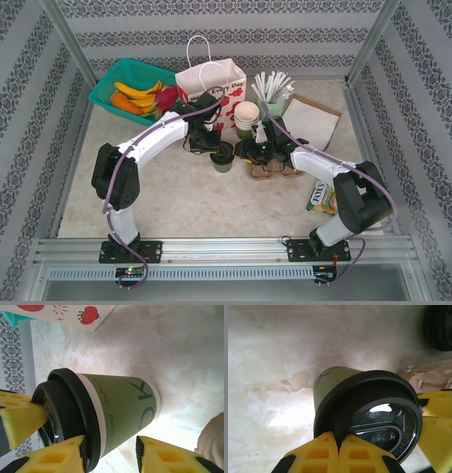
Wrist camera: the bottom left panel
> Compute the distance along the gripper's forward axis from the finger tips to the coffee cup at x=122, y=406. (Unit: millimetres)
Roughly 27 millimetres.
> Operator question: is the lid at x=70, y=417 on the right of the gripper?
No.
